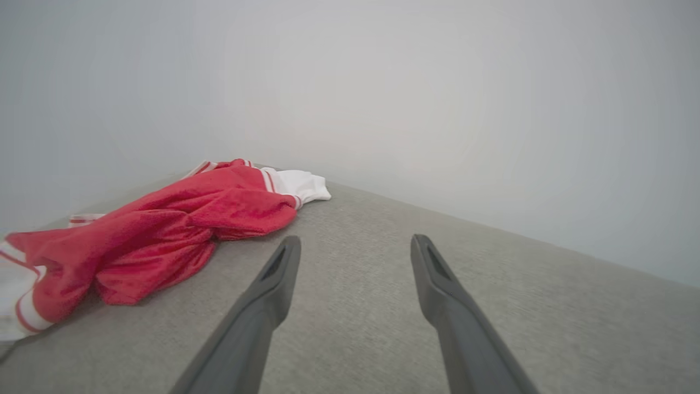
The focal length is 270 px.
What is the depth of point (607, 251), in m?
0.407
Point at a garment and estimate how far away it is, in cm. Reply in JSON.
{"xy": [134, 249], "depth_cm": 23.8}
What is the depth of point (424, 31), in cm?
39.7
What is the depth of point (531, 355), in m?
0.186
